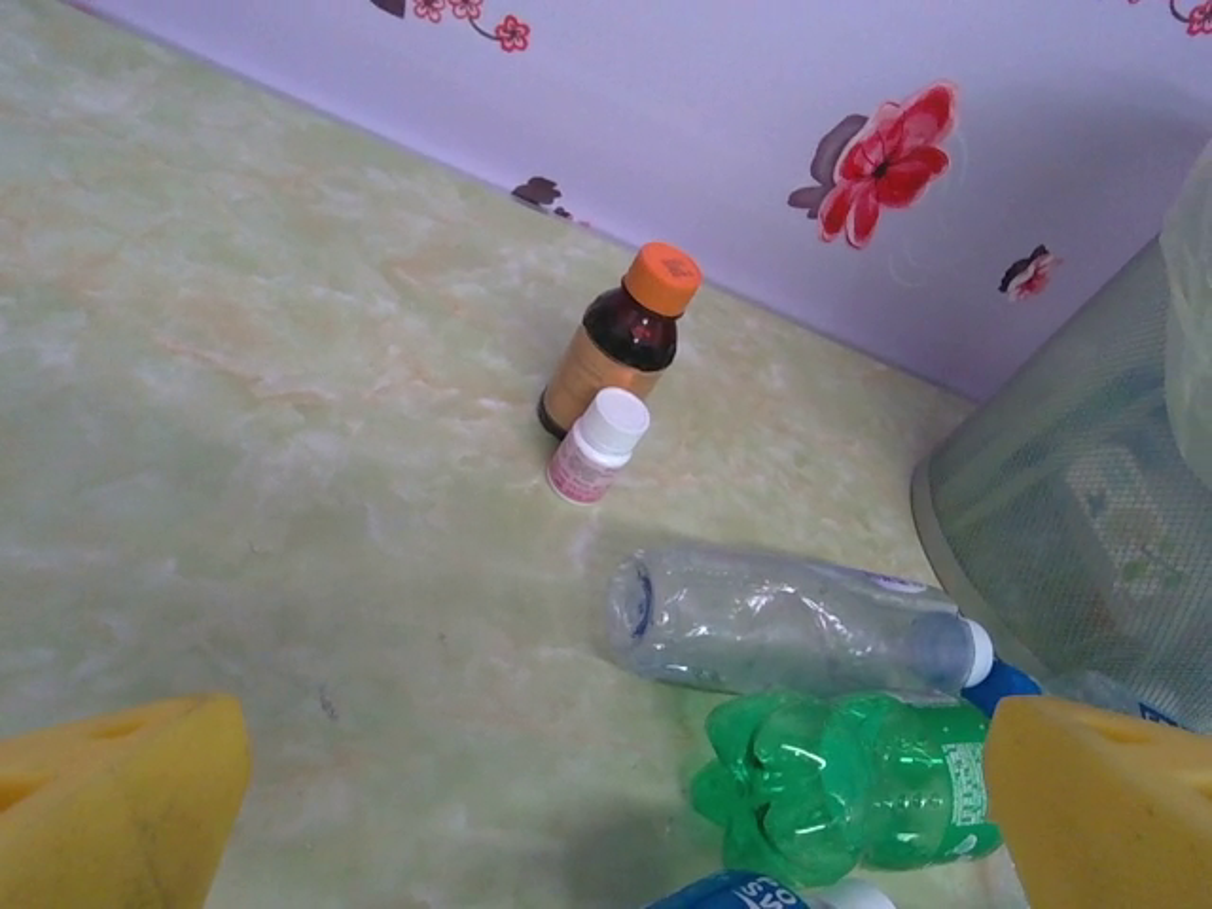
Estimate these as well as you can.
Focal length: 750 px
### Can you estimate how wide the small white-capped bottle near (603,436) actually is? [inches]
1.1 inches.

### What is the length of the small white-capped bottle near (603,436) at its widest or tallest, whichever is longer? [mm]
56 millimetres.

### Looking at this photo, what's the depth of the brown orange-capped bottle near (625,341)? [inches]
12.3 inches.

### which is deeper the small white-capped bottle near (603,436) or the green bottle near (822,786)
The small white-capped bottle.

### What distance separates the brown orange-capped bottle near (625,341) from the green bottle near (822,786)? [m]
0.181 metres.

